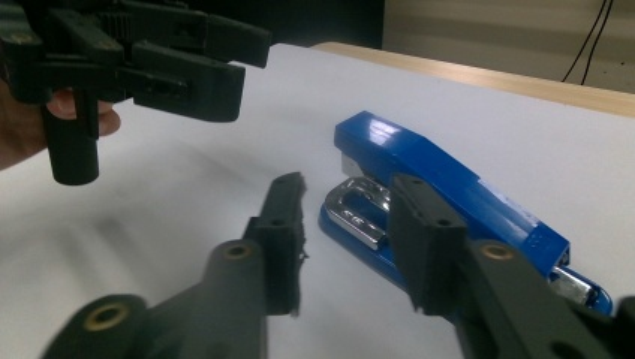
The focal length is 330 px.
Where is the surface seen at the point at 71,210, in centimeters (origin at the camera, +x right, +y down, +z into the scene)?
(-17.9, 2.3, 23.5)

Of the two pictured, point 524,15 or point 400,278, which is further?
point 524,15

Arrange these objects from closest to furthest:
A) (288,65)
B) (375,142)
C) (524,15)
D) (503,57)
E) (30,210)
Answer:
1. (375,142)
2. (30,210)
3. (288,65)
4. (524,15)
5. (503,57)

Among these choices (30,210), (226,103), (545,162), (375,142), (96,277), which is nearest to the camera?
(226,103)

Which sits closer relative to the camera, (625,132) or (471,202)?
(471,202)

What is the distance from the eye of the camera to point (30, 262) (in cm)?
19.7

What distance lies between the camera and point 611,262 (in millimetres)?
152

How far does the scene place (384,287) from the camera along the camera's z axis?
155 millimetres

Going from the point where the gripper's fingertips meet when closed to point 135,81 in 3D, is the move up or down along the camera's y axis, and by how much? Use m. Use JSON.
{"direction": "up", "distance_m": 0.042}

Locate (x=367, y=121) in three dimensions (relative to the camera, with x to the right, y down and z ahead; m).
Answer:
(0.026, -0.029, 0.167)

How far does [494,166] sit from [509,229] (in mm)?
107

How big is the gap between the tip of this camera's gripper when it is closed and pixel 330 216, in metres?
0.070

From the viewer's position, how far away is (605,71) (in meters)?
1.041

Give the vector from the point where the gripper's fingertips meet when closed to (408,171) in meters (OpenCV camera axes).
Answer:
(0.031, -0.010, 0.031)

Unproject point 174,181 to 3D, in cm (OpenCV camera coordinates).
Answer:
(-10.9, 0.2, 24.8)

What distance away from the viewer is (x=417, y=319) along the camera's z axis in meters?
0.141

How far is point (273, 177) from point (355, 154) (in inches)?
3.63

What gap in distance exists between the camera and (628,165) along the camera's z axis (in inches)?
7.96

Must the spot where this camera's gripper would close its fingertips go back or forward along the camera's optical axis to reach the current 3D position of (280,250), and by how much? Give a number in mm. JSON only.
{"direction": "back", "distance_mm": 42}

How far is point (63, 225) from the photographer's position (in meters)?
0.222

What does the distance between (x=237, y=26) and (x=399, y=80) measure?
204 millimetres

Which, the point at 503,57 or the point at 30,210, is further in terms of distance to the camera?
the point at 503,57

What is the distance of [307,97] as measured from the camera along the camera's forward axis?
1.120 feet

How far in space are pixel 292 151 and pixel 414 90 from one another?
0.482 ft

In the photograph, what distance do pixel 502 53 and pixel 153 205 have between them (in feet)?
4.492

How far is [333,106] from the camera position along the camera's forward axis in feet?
1.040

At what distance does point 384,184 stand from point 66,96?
16.6cm
